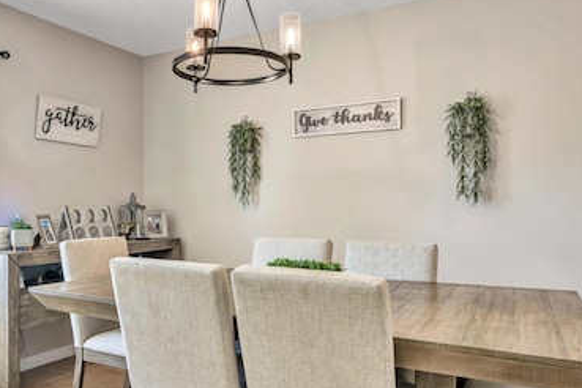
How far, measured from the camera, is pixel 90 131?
3854mm

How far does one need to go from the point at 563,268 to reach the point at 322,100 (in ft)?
6.25

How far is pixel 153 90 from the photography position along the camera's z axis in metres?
4.38

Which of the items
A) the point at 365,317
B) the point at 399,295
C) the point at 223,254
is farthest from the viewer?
the point at 223,254

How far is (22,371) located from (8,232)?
105 centimetres

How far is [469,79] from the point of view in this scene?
3311 millimetres

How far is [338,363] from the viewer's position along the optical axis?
1450mm

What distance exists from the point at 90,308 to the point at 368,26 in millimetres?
2708

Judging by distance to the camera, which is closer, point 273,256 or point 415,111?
point 273,256

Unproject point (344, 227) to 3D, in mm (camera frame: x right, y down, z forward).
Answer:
(377, 251, 3635)

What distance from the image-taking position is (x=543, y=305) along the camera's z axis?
6.71 feet

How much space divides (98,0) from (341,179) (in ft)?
6.91

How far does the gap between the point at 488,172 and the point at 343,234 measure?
1.04 metres

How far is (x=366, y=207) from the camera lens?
357 cm

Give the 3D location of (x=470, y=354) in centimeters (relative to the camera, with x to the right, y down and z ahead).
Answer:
(50, 46, 145)

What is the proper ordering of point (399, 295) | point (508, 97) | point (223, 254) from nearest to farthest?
point (399, 295), point (508, 97), point (223, 254)

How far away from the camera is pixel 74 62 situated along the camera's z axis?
147 inches

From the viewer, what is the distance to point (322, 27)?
372 centimetres

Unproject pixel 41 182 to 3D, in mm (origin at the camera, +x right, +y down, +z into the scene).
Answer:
(-1870, -89, 3447)

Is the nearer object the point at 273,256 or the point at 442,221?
the point at 273,256

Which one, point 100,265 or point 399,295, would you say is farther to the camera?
point 100,265

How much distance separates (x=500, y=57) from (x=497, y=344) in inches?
90.6

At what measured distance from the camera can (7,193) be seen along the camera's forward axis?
319cm
